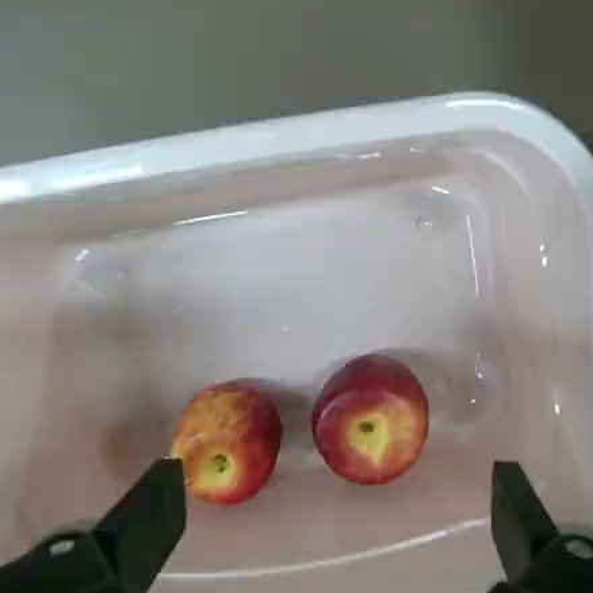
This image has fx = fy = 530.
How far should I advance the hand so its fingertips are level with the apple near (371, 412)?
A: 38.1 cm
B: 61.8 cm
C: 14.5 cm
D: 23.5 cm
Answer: C
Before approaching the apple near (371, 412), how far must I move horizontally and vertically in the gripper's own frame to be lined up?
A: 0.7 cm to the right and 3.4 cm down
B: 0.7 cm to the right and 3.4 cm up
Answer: A
